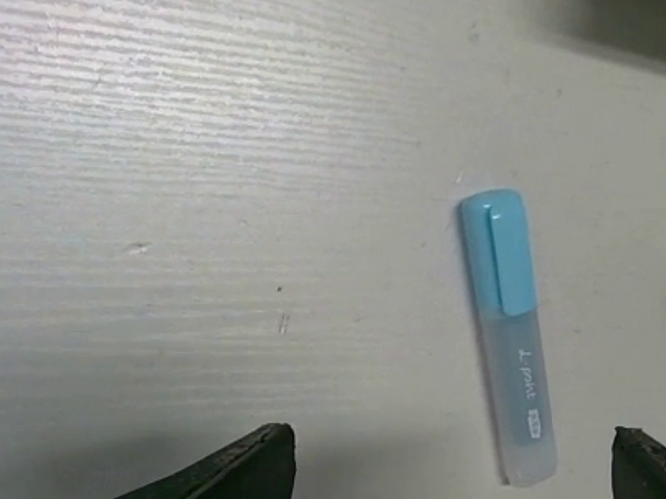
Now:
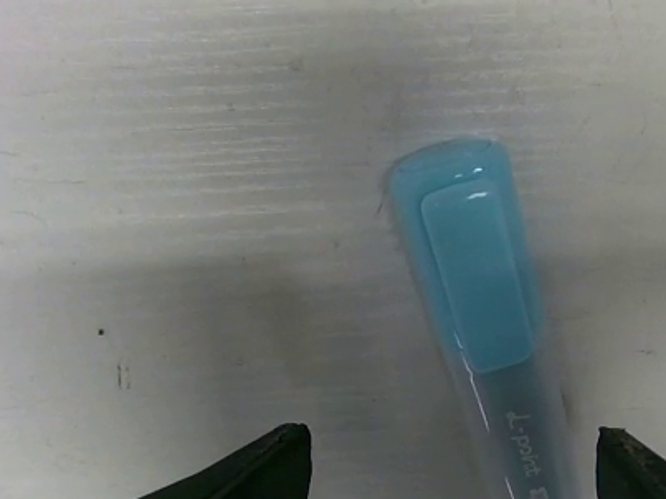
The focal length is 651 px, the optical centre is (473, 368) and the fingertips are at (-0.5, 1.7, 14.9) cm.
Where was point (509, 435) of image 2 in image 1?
[519, 366]
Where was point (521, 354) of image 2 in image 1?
[532, 304]
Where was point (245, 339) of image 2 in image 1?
[362, 303]
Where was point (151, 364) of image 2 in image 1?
[302, 316]
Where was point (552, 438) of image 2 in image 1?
[542, 370]
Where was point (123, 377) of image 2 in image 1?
[283, 324]
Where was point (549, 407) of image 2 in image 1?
[542, 346]
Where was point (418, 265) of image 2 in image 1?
[478, 251]
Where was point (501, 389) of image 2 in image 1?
[517, 332]
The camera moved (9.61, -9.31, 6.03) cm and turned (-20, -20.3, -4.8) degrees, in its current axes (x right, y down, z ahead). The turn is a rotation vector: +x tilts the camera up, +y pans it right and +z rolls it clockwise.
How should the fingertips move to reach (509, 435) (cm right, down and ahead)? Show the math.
Match in image 1: (519, 366)
Lens distortion: small
Without the rotation = (519, 366) rotated by (20, 20.3, 4.8) degrees = (793, 130)
Disparity in y = 130 - 435 = -305 px
Pixels from centre = 130 - 368 = -238 px
Depth = (focal length · move down - pixels from centre · move ahead) / disparity = (651 · (-9.31) - (-238) · 6.03) / (-305) = (-6060.81 - (-1435.14)) / (-305) = -4625.67 / (-305) = 15.2 cm
Right of the camera = (x - centre x) · depth / focal length = (509 - 473) · 15.2 / 651 = 0.8 cm
Down from the camera = (y - centre y) · depth / focal length = (435 - 368) · 15.2 / 651 = 1.6 cm
From the fingertips = (right, down, depth) - fingertips = (0.8, 1.6, 15.2) - (-0.5, 1.7, 14.9) = (1.3, -0.1, 0.3) cm
Would the fingertips close on that exact spot? yes
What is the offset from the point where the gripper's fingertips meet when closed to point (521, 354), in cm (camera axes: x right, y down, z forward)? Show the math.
Match in image 1: (532, 304)
Lens distortion: small
Without the rotation = (532, 304) rotated by (20, 20.3, 4.8) degrees = (825, 49)
Disparity in y = 49 - 354 = -305 px
Pixels from centre = 49 - 368 = -319 px
Depth = (focal length · move down - pixels from centre · move ahead) / disparity = (651 · (-9.31) - (-319) · 6.03) / (-305) = (-6060.81 - (-1923.57)) / (-305) = -4137.24 / (-305) = 13.6 cm
Right of the camera = (x - centre x) · depth / focal length = (521 - 473) · 13.6 / 651 = 1.0 cm
Down from the camera = (y - centre y) · depth / focal length = (354 - 368) · 13.6 / 651 = -0.3 cm
From the fingertips = (right, down, depth) - fingertips = (1.0, -0.3, 13.6) - (-0.5, 1.7, 14.9) = (1.5, -2.0, -1.3) cm
Would the fingertips close on that exact spot? no
